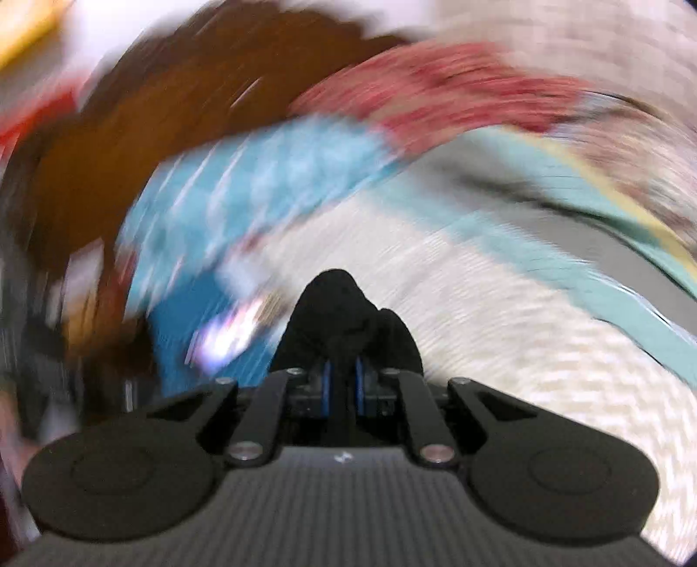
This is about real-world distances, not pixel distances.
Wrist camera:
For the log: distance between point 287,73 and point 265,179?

42.2 centimeters.

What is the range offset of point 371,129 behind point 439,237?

23.8 centimeters.

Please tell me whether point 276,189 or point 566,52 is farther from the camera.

Point 566,52.

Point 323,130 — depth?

82.9 centimeters.

